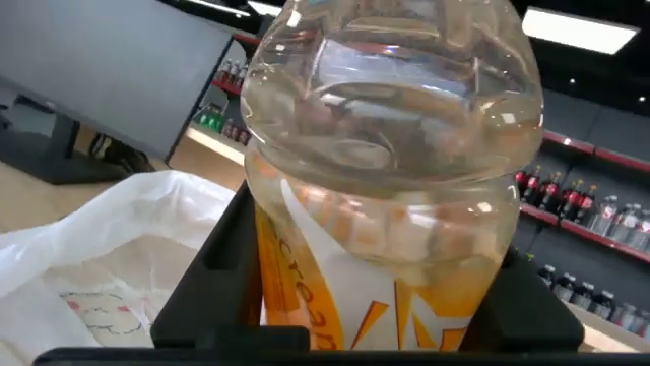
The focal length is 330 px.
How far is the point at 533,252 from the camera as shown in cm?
180.3

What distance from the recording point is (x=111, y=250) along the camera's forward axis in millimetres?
414

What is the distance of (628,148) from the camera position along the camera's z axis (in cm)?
168.4

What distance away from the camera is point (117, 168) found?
77.1cm

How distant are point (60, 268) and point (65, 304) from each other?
3.9 cm

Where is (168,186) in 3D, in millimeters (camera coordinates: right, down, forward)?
(-218, 4, 465)

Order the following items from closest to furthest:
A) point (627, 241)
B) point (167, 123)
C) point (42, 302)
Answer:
point (42, 302), point (167, 123), point (627, 241)

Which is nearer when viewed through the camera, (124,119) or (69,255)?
(69,255)

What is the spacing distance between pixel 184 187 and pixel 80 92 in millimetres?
381

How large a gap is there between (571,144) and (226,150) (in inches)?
71.95

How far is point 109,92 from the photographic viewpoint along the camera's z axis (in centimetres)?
65.2

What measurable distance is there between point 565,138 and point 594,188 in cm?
29.8

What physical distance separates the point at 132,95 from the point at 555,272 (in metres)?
2.061

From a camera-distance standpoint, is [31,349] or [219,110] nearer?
[31,349]

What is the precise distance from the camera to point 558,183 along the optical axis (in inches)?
68.89

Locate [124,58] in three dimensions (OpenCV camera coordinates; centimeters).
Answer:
(-39.8, -25.0, 65.7)

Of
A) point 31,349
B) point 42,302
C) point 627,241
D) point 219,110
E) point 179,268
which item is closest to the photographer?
point 31,349

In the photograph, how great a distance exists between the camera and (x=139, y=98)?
654 mm

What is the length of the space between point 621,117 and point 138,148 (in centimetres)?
222.0

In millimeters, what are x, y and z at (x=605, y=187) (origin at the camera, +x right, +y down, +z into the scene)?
(1450, 19, 1687)

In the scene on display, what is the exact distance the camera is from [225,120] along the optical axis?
246.3cm

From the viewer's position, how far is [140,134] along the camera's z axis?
0.635 metres

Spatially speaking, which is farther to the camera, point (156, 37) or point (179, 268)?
point (156, 37)
